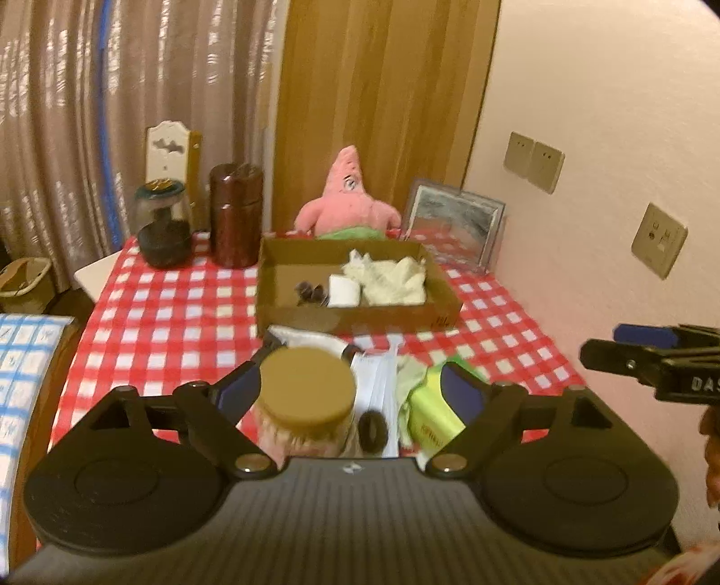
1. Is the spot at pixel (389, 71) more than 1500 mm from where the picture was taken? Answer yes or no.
no
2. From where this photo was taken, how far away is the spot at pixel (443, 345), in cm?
Its depth is about 54.1 cm.
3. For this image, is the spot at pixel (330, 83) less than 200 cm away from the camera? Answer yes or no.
yes
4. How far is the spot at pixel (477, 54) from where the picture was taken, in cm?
Depth: 63.7 cm.
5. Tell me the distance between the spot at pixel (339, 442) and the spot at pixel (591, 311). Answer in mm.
I get 491 mm.
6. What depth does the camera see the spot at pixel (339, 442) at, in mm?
Around 300 mm.
